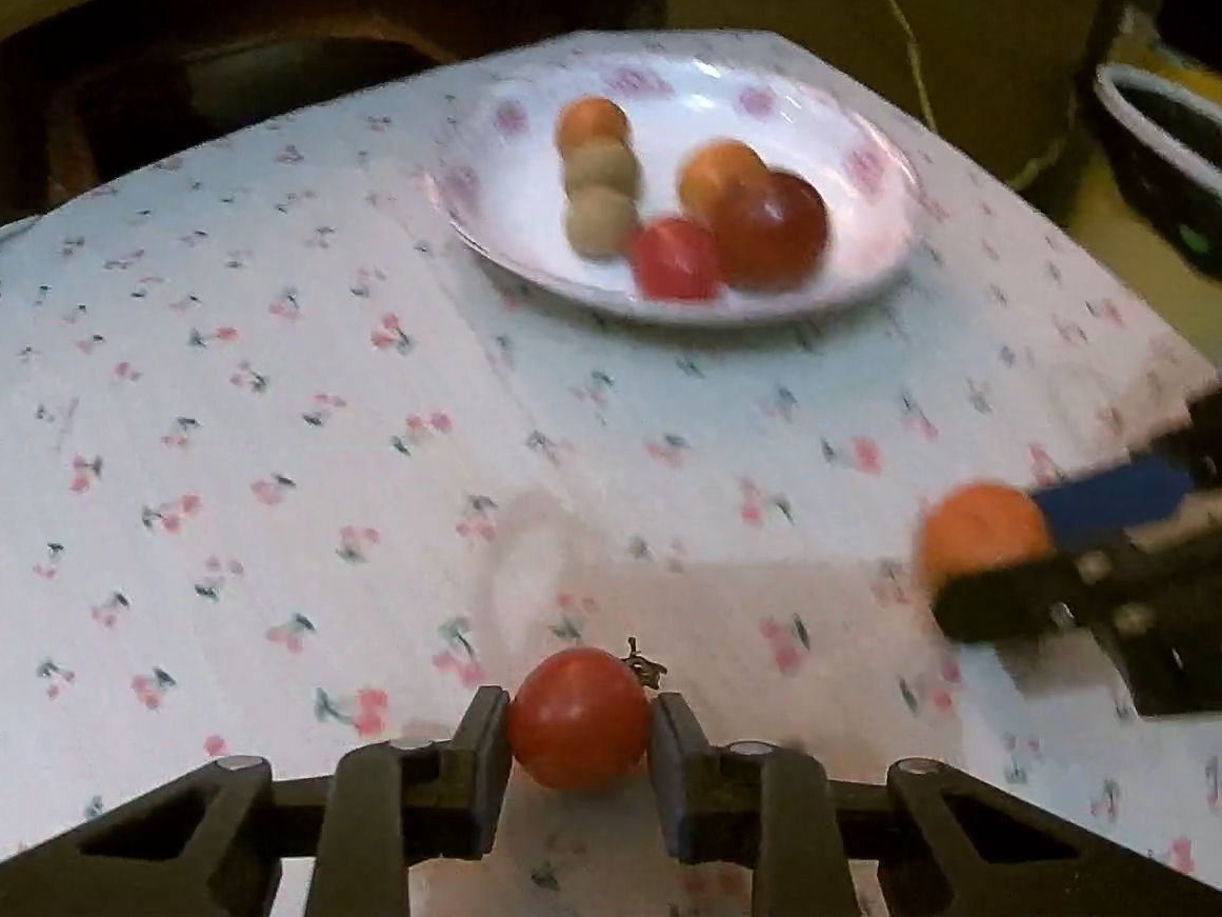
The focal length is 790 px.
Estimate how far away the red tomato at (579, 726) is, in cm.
14.6
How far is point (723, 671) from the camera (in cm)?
18.2
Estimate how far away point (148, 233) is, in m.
0.28
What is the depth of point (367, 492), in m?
0.21
